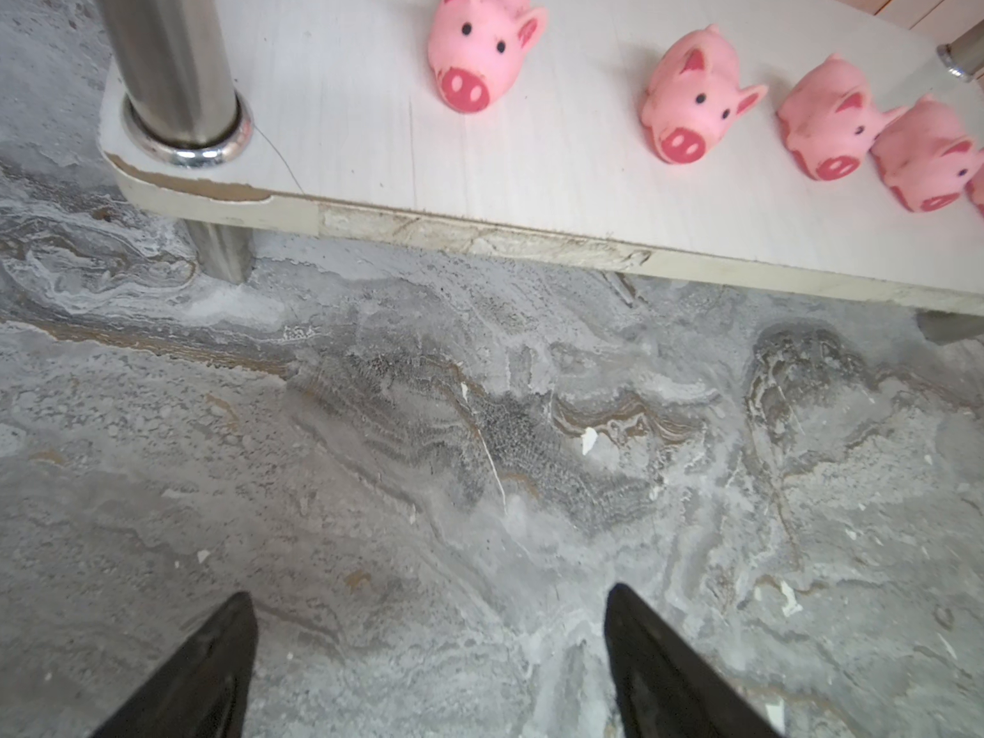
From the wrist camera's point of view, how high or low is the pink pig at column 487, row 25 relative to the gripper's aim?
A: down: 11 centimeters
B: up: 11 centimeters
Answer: B: up: 11 centimeters
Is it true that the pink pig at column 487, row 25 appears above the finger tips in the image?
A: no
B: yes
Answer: B: yes
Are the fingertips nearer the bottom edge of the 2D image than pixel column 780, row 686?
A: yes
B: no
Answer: B: no
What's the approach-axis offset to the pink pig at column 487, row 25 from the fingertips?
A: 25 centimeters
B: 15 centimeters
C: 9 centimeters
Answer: C: 9 centimeters
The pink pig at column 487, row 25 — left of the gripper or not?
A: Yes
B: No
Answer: B: No
